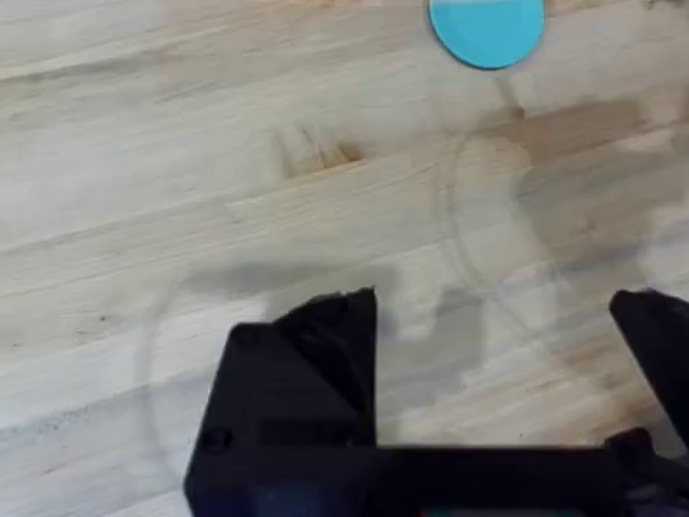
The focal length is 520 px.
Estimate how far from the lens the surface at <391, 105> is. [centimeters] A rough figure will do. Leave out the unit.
49

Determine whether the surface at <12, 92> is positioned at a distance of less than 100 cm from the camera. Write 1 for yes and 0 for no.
1

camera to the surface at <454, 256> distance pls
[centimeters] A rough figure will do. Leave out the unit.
48

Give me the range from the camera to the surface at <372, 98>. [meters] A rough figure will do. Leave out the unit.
0.48

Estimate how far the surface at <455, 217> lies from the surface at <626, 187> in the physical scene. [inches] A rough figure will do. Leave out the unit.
7

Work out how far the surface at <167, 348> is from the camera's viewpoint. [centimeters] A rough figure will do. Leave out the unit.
45

